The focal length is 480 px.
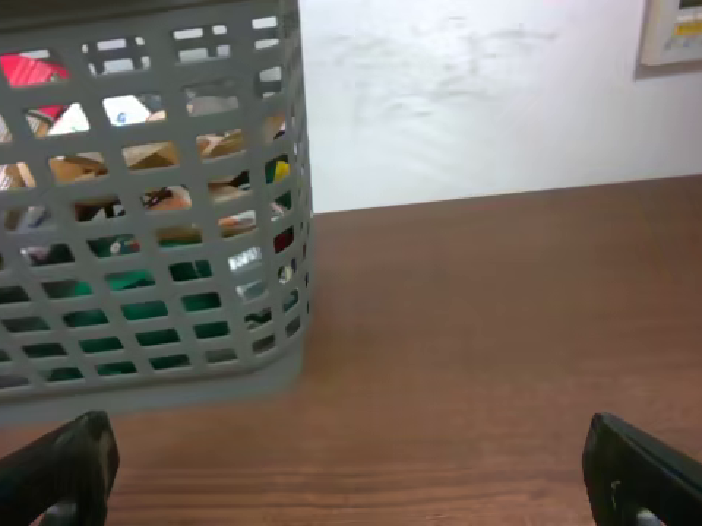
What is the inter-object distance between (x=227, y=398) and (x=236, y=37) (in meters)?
0.242

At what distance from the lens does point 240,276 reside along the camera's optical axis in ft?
0.912

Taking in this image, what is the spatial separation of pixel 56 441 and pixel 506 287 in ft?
1.314

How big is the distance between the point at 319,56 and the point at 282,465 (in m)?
0.433

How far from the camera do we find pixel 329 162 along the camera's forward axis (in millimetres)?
599

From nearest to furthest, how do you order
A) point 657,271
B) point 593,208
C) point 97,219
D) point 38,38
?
point 38,38
point 97,219
point 657,271
point 593,208

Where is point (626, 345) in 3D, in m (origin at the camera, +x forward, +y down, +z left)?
(0.349, 0.061, -0.205)

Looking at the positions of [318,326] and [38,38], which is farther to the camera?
[318,326]

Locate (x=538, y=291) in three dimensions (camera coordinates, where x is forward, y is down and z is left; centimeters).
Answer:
(42.0, 2.5, -16.7)

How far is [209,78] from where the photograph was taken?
21.5 cm

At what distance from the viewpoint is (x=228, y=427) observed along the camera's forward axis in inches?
12.72

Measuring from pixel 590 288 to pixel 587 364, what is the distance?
0.100m

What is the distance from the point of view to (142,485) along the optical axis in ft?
0.950

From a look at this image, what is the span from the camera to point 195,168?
235 millimetres

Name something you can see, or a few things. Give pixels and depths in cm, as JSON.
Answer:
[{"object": "beige wall panel", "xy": [699, 28], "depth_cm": 50.6}]

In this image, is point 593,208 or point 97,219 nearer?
point 97,219

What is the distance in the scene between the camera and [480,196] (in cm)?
61.4

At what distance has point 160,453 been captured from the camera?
31.0 centimetres
